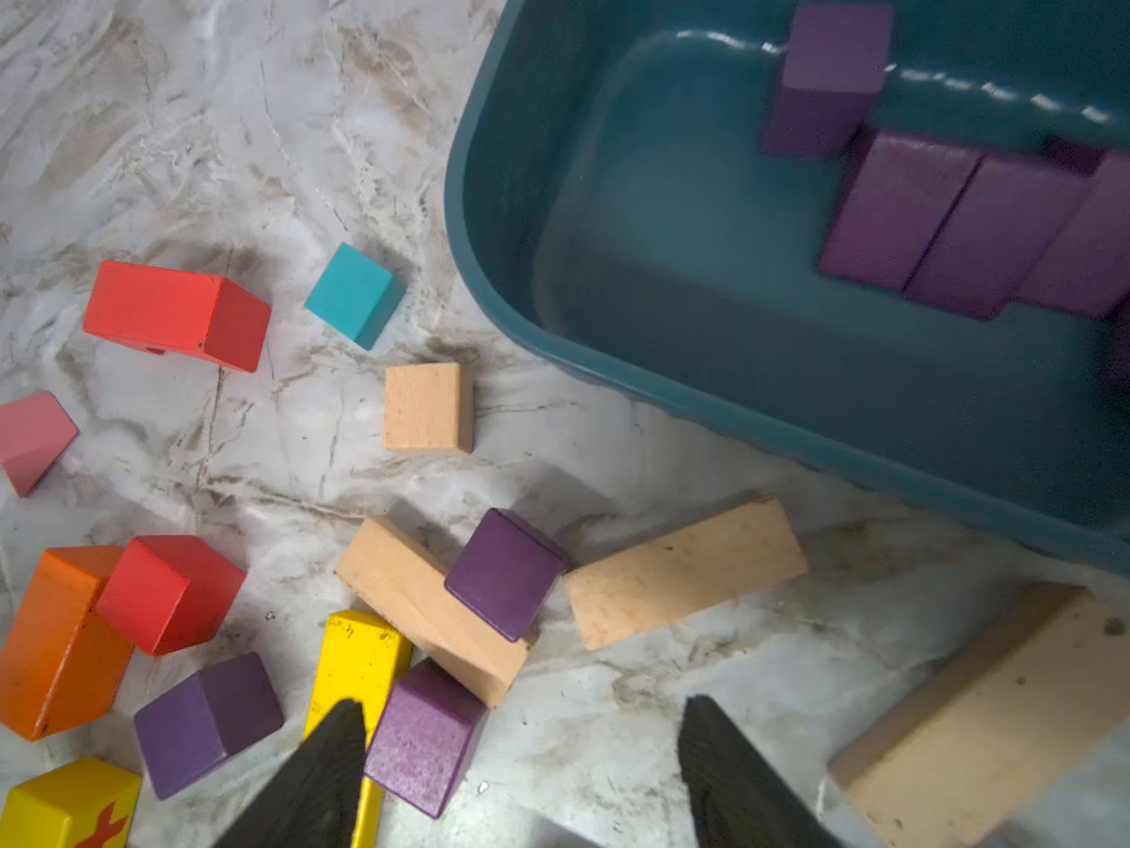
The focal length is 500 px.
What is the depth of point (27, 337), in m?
0.247
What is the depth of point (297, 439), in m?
0.211
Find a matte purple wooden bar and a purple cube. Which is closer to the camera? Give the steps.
Matte purple wooden bar: at (1025, 195), depth ≈ 14.7 cm
Purple cube: at (217, 713), depth ≈ 17.2 cm
Compare the depths: 14.7 < 17.2
Closer to the camera: matte purple wooden bar
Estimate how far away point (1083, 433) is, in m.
0.159
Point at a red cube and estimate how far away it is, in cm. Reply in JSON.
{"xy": [172, 590], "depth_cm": 17.9}
